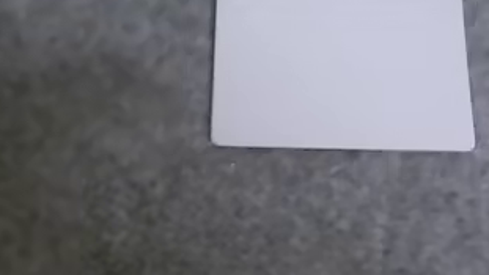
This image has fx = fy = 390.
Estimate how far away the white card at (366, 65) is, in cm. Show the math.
Actual span ≈ 13.1 cm
Edges: (215, 61), (466, 68)
Span in the image = √((466 - 215)² + (68 - 61)²) = 251 px
Depth = focal length × actual span / span in the image = 390 × 13.1 / 251 = 20.4 cm
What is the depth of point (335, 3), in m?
0.207
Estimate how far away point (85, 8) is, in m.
0.206
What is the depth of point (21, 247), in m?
0.185
